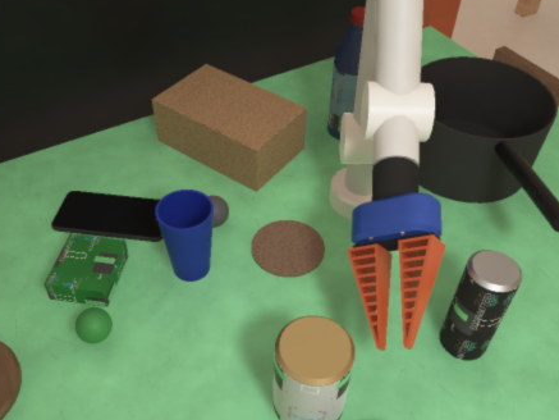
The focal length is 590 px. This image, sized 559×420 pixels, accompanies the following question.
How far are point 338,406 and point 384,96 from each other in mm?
320

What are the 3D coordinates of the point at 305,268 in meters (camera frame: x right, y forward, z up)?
(0.032, 0.745, -0.073)

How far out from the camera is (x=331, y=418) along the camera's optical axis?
57.8 centimetres

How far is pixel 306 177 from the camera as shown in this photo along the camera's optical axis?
870 mm

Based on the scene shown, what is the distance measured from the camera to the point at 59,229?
77.7 cm

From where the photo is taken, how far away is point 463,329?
0.625 metres

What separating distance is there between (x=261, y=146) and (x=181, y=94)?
168 millimetres

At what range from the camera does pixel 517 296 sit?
28.67 inches

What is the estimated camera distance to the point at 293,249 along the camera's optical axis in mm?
766

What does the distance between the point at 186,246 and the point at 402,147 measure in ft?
0.858

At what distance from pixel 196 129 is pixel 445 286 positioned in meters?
0.399

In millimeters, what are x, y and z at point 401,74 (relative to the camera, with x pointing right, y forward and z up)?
(127, 628, 142)

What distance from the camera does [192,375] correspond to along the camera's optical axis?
2.099 ft

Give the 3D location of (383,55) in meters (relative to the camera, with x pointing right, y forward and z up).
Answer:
(0.109, 0.631, 0.163)

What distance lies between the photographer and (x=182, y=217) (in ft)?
2.351

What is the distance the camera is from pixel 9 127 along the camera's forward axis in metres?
0.935

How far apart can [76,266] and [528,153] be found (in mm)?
596
